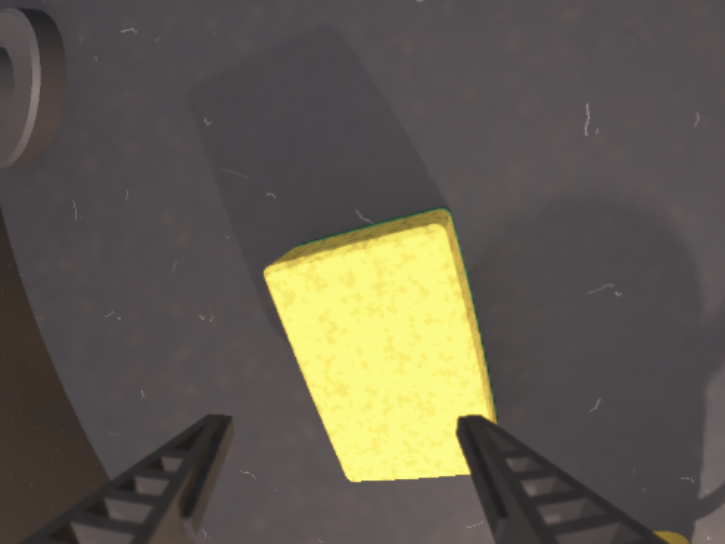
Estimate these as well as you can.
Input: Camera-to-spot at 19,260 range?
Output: 222 mm
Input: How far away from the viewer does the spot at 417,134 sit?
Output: 144 mm
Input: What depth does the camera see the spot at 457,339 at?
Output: 130 mm
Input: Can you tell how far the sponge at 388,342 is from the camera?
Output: 136 mm
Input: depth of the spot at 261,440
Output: 211 mm
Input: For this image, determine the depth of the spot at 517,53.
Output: 127 mm
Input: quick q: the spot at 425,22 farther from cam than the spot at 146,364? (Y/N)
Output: N
